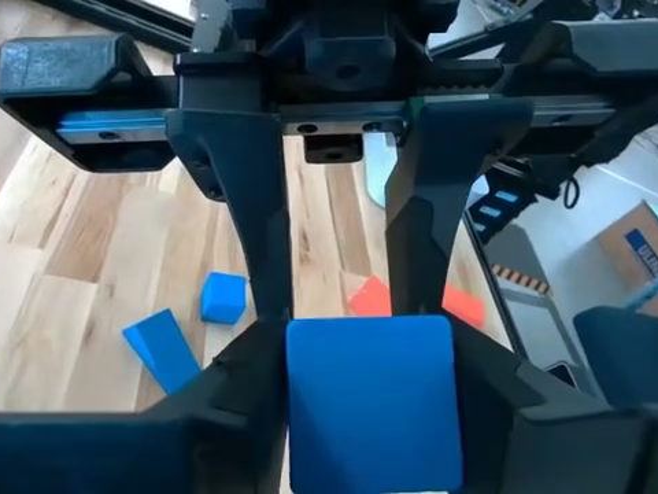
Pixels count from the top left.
Q1. Need the closer of the spot at (413, 265) and the spot at (466, 336) to the camera. Return JSON.
A1. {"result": "spot at (466, 336)"}

Q2. Of the spot at (347, 137) and the spot at (540, 265), which has the smaller depth? Return JSON.
A2. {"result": "spot at (347, 137)"}

Q3. distance from the spot at (399, 107) to the spot at (413, 265) in cm? Return JSON.
A3. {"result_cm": 5.3}

Q4. If I drew a straight line from the spot at (331, 220) to the spot at (466, 336), how long would it be in cm? Return JSON.
A4. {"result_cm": 43.7}

Q5. farther from camera: the spot at (399, 107) or the spot at (331, 220)? Return JSON.
A5. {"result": "spot at (331, 220)"}

Q6. Checking: how far is the spot at (488, 361) from the spot at (347, 137) in cm? Return JSON.
A6. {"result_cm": 10.2}

